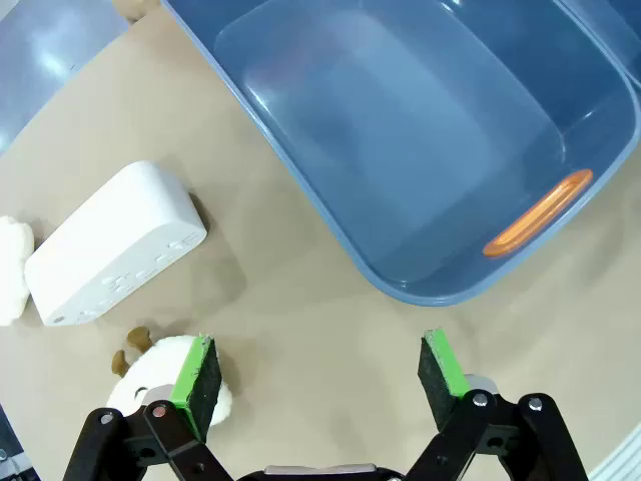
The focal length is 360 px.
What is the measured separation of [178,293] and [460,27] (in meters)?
0.31

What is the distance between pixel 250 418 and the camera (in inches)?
9.39

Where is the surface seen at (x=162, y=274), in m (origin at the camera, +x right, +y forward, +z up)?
(-0.119, 0.257, -0.021)

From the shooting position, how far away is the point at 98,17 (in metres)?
1.41

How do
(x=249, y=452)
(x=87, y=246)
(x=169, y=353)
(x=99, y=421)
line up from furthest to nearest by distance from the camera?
(x=249, y=452)
(x=169, y=353)
(x=87, y=246)
(x=99, y=421)

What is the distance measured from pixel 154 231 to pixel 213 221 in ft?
0.21

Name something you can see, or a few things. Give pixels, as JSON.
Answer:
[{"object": "cloud toy", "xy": [150, 386]}]

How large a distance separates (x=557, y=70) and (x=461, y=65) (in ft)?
0.25

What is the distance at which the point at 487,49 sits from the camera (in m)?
0.24

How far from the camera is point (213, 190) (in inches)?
10.23

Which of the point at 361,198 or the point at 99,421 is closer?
the point at 99,421

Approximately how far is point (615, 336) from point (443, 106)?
0.23 meters

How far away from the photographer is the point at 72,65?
4.527 feet

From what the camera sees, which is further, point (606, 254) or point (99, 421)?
point (606, 254)

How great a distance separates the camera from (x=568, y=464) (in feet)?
0.21

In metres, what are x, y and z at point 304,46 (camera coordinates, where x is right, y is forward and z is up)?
(-0.012, 0.258, 0.158)

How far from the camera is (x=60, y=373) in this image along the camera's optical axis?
0.851 ft

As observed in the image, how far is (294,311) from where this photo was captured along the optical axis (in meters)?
0.24
